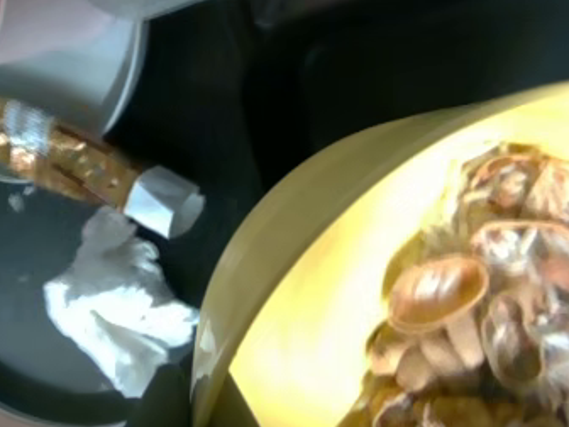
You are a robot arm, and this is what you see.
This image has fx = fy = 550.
Question: I need to know which of pixel <215, 412> and pixel <121, 171> is farther from the camera.
A) pixel <215, 412>
B) pixel <121, 171>
Answer: B

Question: camera to pixel <200, 202> distance pls
A) 23.8 cm
B) 11.3 cm
Answer: A

Question: How far would I have to move to get from pixel <320, 109> to pixel <121, 171> in a straight line?
A) 4.3 cm
B) 18.1 cm
C) 8.8 cm
D) 37.2 cm
Answer: C

Question: Pixel <31, 378> vs pixel <320, 109>, which is nearer the lens?
A) pixel <31, 378>
B) pixel <320, 109>
Answer: B

Question: Distance of pixel <241, 104> from the lens?
A) 15.9 cm
B) 24.2 cm
Answer: B

Question: Find the distance between pixel <156, 43> and the camera.
A) 24.7 cm
B) 12.6 cm
Answer: A

Question: In the actual world, pixel <241, 104> is how far from pixel <156, 43>?
A) 10.4 cm
B) 7.3 cm
C) 15.0 cm
D) 5.1 cm
Answer: D

